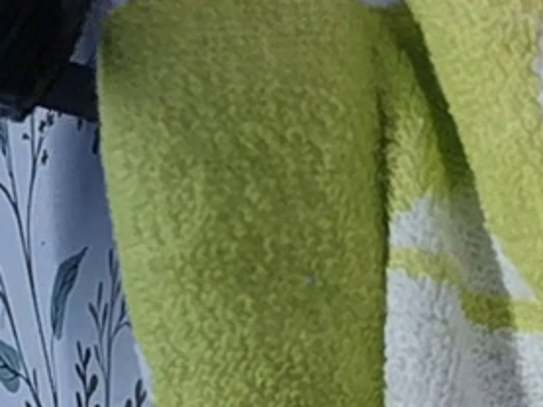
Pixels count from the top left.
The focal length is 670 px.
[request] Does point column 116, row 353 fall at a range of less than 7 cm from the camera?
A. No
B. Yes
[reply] A
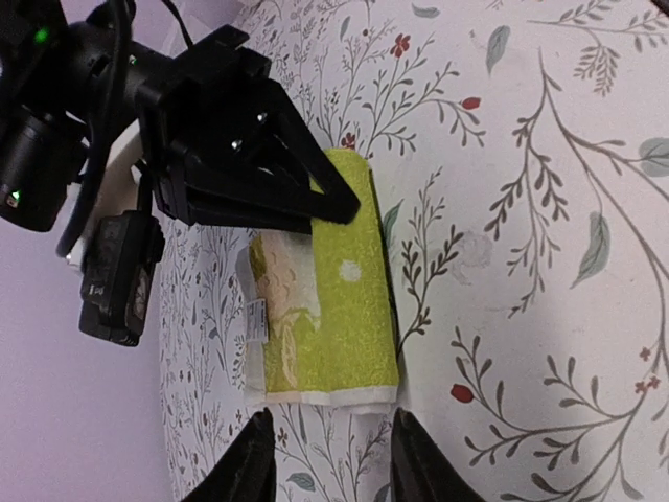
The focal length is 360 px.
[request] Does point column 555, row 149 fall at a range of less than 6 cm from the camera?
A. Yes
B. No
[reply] B
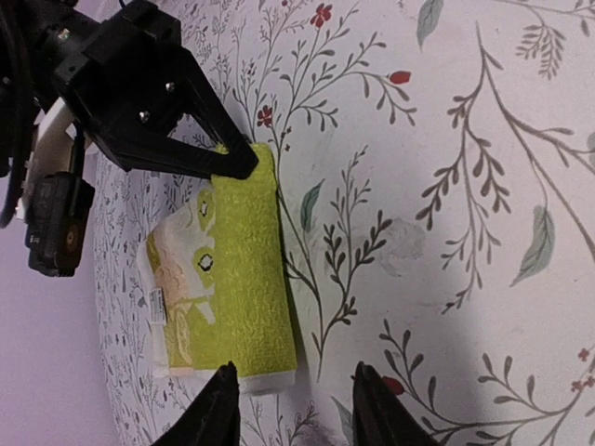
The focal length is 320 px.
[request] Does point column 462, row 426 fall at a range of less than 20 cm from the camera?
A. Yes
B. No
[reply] A
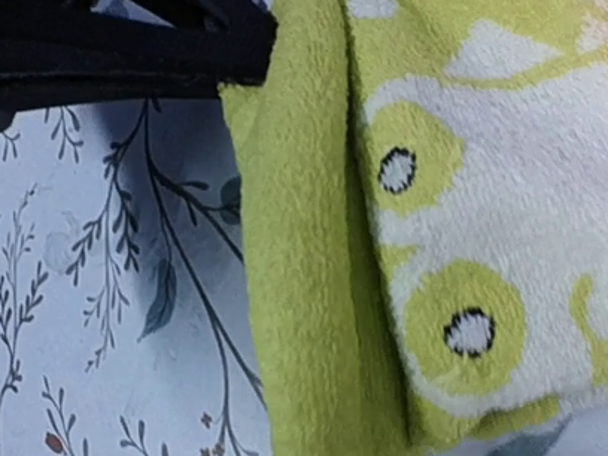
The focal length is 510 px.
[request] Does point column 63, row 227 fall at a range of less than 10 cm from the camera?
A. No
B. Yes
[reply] A
